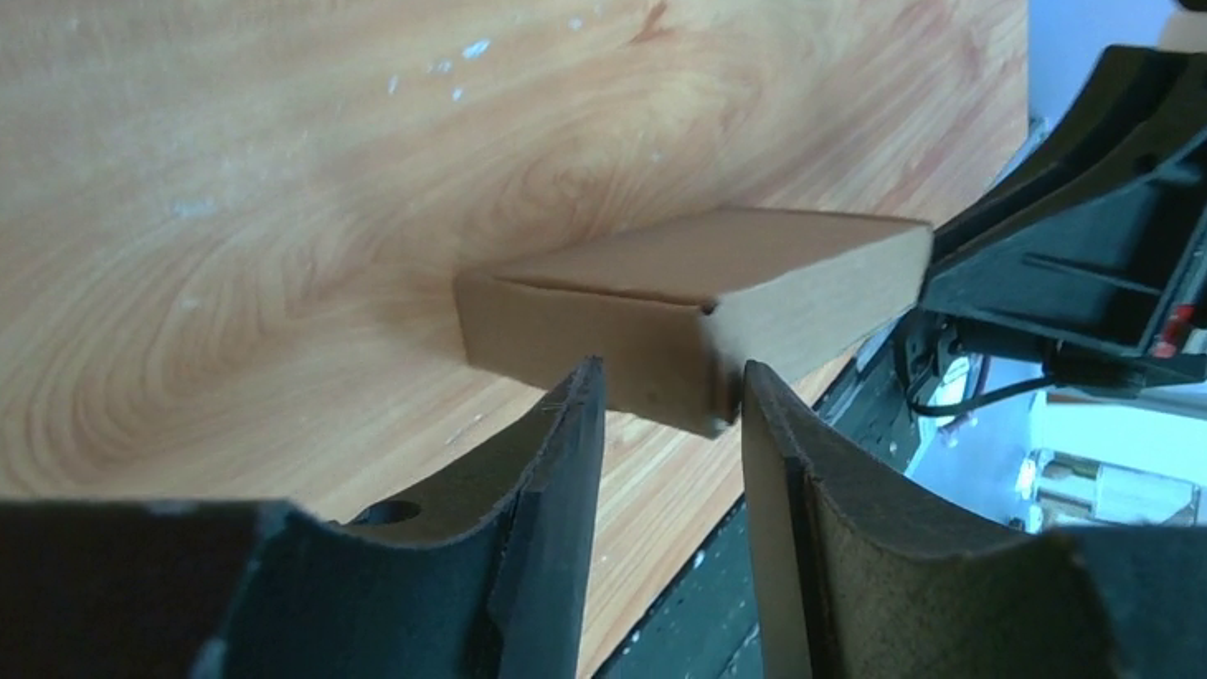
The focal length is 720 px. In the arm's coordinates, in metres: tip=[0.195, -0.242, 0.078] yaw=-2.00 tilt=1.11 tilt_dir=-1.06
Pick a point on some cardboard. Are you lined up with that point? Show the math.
Cardboard: pixel (697, 294)
Spot straight below the gripper: (659, 370)
Error right in the picture ≈ 0.005 m
Error up in the picture ≈ 0.016 m
Picture right, in the arm's axes = (cos(yaw), sin(yaw)) = (cos(-2.00), sin(-2.00)) = (-0.416, -0.909)
Picture up, in the arm's axes = (-sin(yaw), cos(yaw)) = (0.909, -0.416)
Move = error right · picture right + error up · picture up = 0.005 · (-0.416, -0.909) + 0.016 · (0.909, -0.416) = (0.012, -0.011) m
Target = tip + move = (0.195, -0.242) + (0.012, -0.011) = (0.207, -0.253) m
Length of the move = √(0.012² + (-0.011)²) = 0.016 m
Lined up (within 0.02 m)? 0.016 < 0.02, so yes
